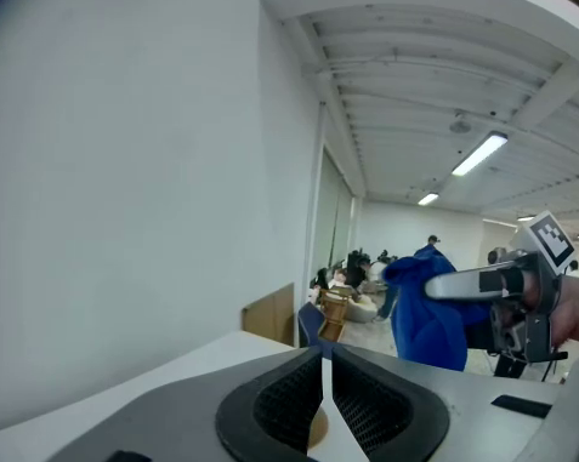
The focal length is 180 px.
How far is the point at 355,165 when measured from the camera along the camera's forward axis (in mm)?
3059

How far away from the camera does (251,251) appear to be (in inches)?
38.69

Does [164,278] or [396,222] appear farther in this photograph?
[396,222]

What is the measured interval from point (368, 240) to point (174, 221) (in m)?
4.543

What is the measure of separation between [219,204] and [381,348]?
2.517m

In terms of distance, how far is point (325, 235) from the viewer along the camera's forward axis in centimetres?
298.8

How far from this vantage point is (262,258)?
1078 mm

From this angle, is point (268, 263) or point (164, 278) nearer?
point (164, 278)

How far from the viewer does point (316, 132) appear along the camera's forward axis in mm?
1647

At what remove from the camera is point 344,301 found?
1.916 m

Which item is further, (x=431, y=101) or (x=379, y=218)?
(x=379, y=218)

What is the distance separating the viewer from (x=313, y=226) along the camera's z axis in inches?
67.03

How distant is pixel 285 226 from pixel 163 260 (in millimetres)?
858

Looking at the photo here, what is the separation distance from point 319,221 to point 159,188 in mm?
2263

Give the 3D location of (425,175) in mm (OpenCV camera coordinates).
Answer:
(2631, -1208, 3014)

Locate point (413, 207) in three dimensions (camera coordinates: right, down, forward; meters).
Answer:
(3.200, -0.697, 4.156)

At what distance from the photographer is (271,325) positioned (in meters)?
1.148

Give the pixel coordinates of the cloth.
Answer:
(424, 307)
